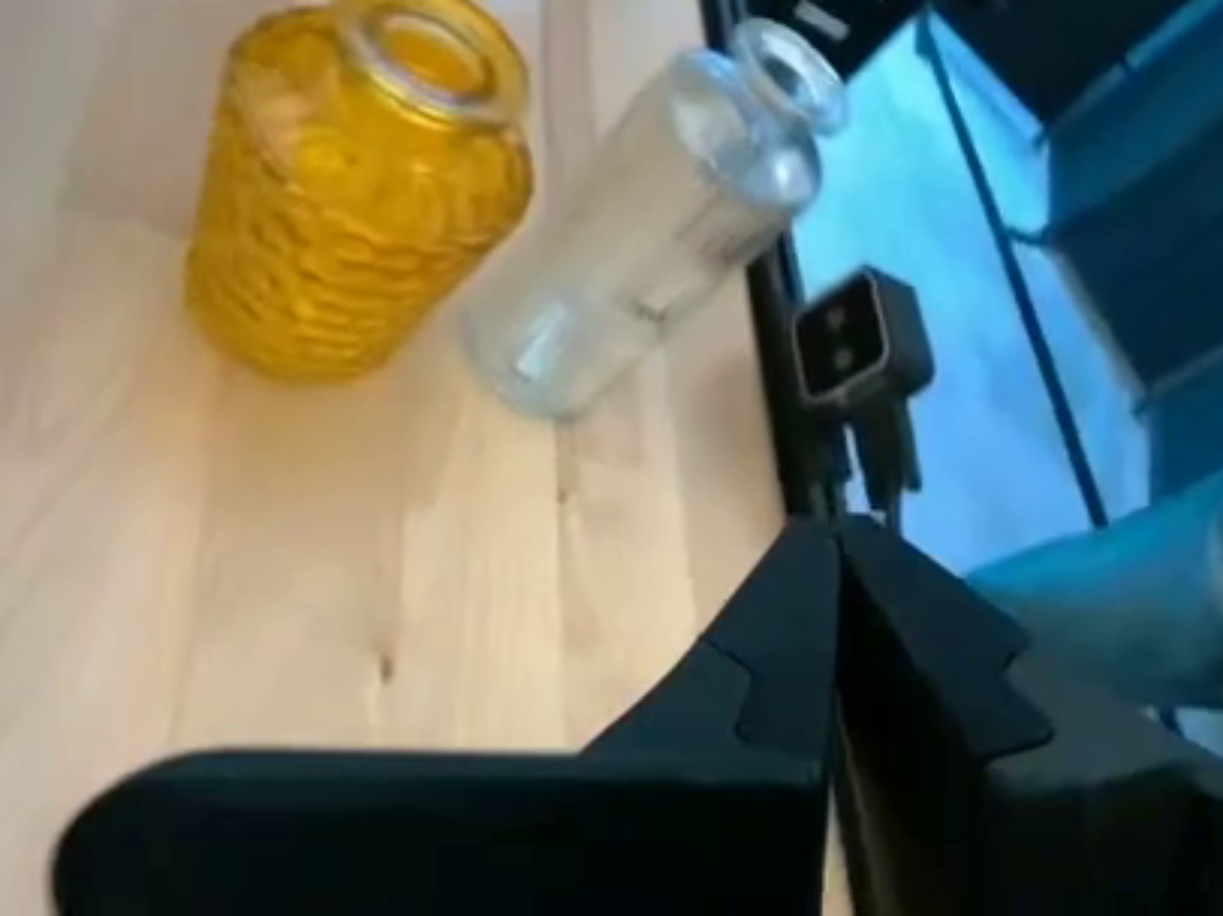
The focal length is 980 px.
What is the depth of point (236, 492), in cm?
23.9
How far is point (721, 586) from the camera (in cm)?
32.1
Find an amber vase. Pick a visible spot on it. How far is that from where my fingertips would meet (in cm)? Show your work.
Where the fingertips would meet: pixel (825, 556), depth ≈ 11.0 cm
Amber vase: pixel (369, 173), depth ≈ 21.5 cm
Forward = object depth − fingertip depth = 21.5 − 11.0 = 10.5 cm
Right of the fingertips ≈ -9.1 cm
Down from the fingertips ≈ -6.6 cm
Straight-line distance = √(forward² + right² + down²) = √(10.5² + (-9.1)² + (-6.6)²) = 15.4 cm
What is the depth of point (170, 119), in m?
0.279
